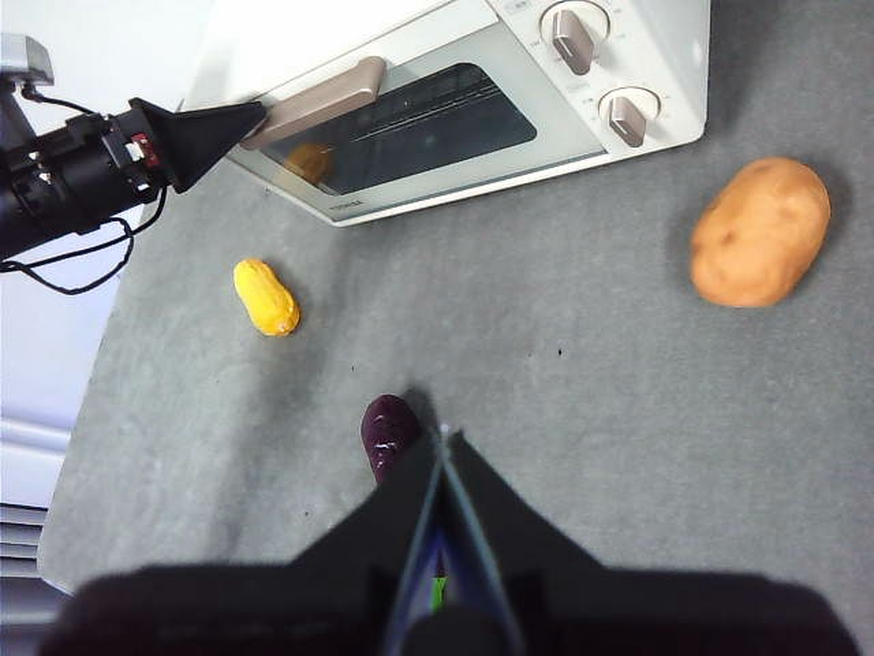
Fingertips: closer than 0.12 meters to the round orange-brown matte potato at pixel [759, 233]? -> No
